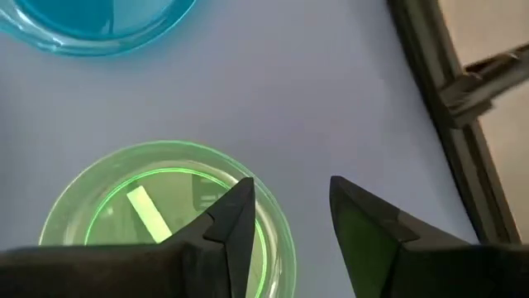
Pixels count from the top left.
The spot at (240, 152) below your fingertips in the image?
No.
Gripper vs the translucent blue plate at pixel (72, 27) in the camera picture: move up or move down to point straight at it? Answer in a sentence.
To aim directly at the translucent blue plate, the end effector must shift, in its own camera frame, up.
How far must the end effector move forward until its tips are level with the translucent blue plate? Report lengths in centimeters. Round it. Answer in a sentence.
In the gripper's forward direction, the gap from the tips to the translucent blue plate measures 10 centimetres.
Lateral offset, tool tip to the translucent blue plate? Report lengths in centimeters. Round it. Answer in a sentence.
The sideways correction needed to align the end effector with the translucent blue plate is 14 centimetres left.
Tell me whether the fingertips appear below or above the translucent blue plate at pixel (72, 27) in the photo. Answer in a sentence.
In the photo, the fingertips are below the translucent blue plate at pixel (72, 27).
